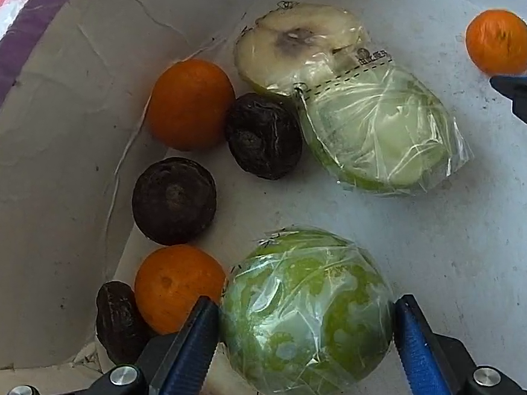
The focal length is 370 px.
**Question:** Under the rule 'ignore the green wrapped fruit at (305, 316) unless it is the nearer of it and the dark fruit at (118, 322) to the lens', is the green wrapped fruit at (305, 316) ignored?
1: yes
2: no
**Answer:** 2

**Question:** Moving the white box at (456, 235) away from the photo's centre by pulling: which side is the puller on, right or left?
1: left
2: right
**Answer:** 2

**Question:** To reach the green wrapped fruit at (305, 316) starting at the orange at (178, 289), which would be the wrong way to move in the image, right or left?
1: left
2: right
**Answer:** 1

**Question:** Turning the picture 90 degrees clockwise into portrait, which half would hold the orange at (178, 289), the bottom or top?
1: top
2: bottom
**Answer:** 1

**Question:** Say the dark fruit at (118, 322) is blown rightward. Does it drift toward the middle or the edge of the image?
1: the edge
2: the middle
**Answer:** 2

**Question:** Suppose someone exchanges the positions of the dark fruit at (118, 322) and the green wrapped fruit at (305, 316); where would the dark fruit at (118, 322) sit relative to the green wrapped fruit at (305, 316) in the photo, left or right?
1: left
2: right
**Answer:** 2

